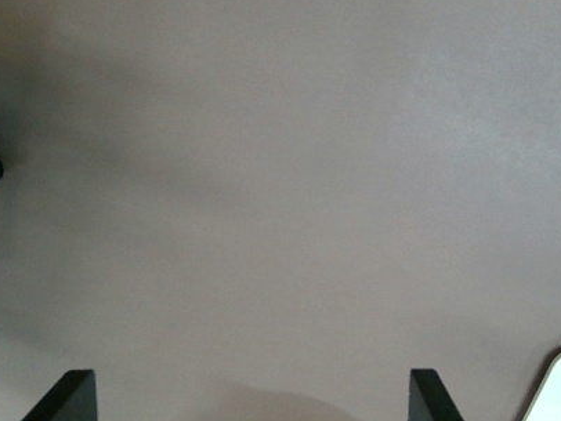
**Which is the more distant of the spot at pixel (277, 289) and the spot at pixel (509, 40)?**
It's the spot at pixel (277, 289).

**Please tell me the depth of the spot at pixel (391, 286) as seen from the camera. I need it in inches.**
20.6 inches.

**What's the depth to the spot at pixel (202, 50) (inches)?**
Looks like 19.2 inches.

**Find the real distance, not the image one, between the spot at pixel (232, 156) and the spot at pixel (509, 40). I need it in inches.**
That's roughly 10.8 inches.

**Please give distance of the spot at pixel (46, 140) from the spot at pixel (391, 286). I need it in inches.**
Somewhere around 14.2 inches.

